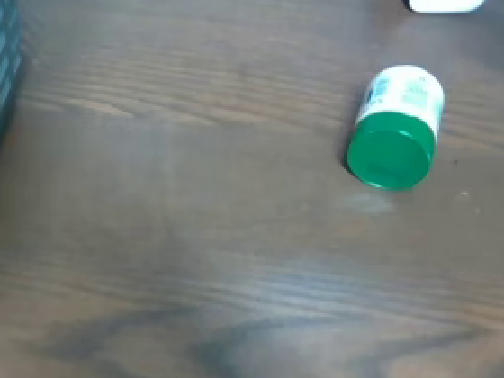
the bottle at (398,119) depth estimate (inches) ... 17.7
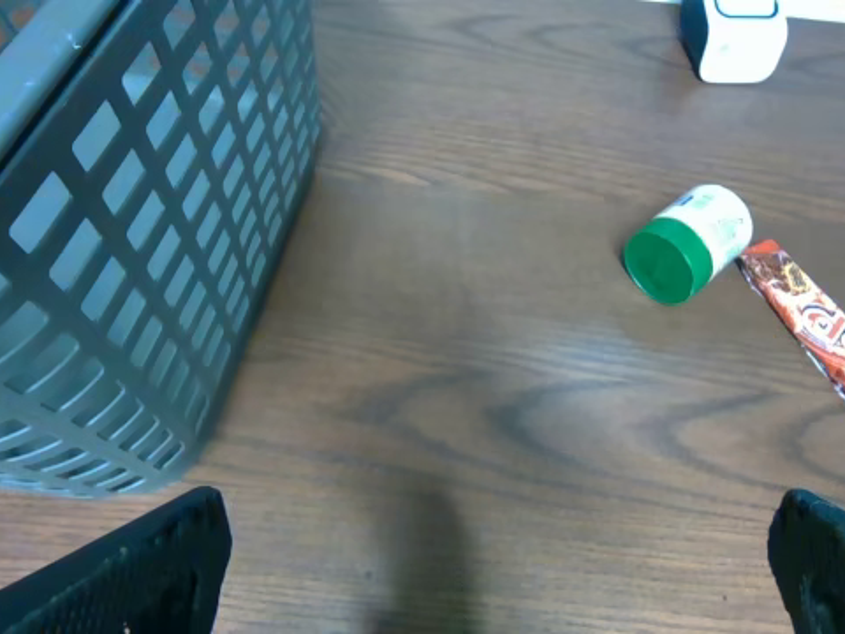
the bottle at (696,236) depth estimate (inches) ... 16.5
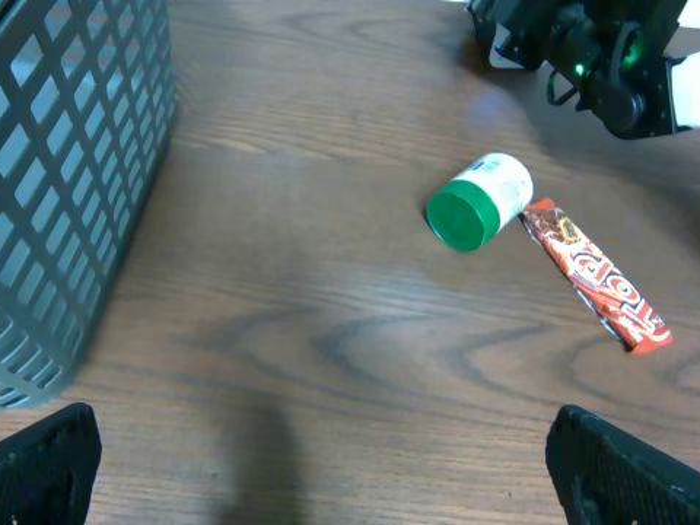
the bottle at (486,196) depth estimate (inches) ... 16.6
